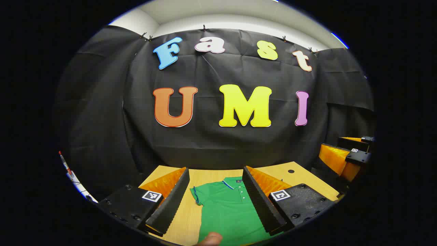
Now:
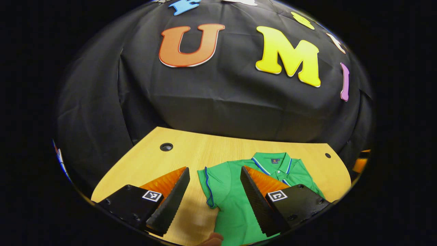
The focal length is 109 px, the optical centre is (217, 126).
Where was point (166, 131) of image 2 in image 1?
[165, 168]
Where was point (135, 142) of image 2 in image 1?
[142, 175]
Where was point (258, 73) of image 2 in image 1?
[221, 128]
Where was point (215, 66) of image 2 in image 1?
[194, 125]
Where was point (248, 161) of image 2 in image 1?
[220, 182]
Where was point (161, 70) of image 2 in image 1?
[158, 127]
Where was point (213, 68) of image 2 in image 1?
[193, 127]
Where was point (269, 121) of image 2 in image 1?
[233, 157]
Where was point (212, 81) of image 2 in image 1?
[192, 136]
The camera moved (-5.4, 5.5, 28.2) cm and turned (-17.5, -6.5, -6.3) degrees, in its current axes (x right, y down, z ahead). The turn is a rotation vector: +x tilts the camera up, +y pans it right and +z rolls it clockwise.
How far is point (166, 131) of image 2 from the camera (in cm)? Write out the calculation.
Match in image 1: (165, 168)
Lens distortion: too large to triangulate
Estimated depth ≈ 47.0 cm
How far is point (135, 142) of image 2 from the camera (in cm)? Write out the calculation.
Match in image 1: (142, 175)
Lens distortion: too large to triangulate
Estimated depth ≈ 55.9 cm
